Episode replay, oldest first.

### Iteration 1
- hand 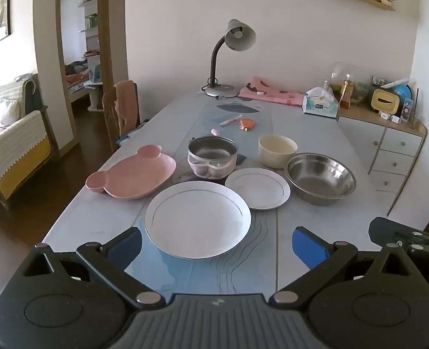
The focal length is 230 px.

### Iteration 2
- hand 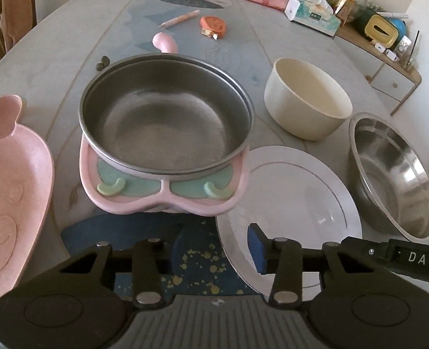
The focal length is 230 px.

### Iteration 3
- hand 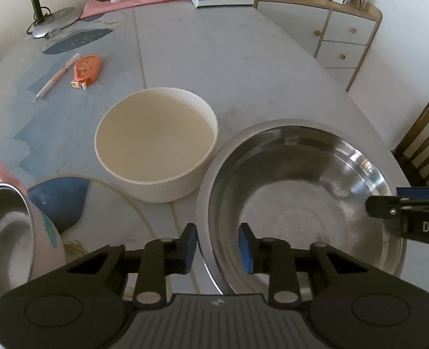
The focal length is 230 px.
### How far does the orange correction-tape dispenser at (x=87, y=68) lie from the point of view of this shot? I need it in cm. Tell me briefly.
It's roughly 32.5cm from the lens.

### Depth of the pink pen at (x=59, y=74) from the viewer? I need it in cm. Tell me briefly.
33.4cm, roughly.

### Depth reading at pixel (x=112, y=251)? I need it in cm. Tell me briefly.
8.4cm, roughly.

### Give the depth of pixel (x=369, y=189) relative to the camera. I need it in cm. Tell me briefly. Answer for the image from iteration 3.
Roughly 19.7cm from the viewpoint.

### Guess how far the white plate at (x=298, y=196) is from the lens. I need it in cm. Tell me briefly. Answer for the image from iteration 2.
Roughly 22.9cm.

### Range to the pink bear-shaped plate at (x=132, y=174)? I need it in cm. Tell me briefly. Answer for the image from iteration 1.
About 59.4cm.

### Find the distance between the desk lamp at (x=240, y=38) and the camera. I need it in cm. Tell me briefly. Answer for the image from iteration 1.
Depth: 93.7cm.

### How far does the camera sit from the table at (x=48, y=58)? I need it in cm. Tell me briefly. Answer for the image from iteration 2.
That's 25.7cm.

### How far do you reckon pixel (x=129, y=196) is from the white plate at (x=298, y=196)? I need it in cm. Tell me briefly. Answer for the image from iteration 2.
Just about 17.2cm.

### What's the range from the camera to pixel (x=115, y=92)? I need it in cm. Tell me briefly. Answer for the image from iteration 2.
That's 16.8cm.

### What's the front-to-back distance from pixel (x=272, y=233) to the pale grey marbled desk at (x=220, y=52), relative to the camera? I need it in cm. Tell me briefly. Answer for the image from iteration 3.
It's 17.7cm deeper.

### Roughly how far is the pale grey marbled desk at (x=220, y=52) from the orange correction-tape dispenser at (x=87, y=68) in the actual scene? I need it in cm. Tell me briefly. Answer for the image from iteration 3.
It's about 23.5cm.

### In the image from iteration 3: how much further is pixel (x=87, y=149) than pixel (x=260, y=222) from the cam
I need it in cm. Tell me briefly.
by 5.2cm

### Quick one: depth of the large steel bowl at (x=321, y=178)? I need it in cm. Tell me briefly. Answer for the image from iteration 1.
About 59.8cm.

